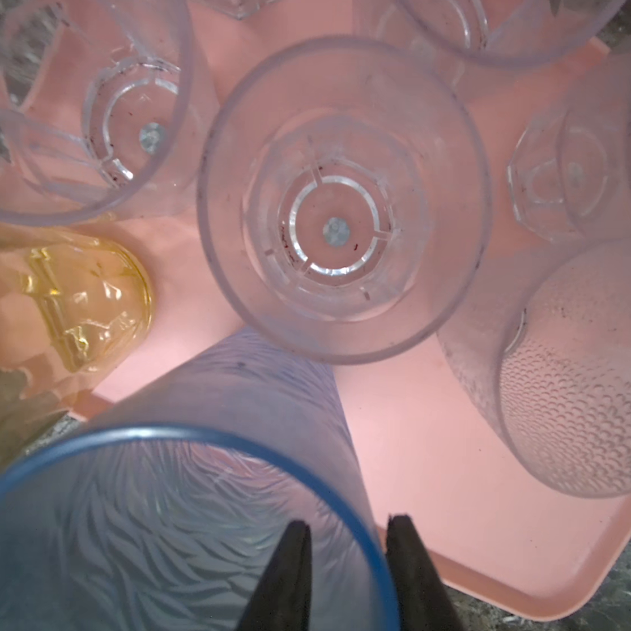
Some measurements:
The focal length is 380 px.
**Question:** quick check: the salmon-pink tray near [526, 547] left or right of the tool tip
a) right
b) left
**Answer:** a

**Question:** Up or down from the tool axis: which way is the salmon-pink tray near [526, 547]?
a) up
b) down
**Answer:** b

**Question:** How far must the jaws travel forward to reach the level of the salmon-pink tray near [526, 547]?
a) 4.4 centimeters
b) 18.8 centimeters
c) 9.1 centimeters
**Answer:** c

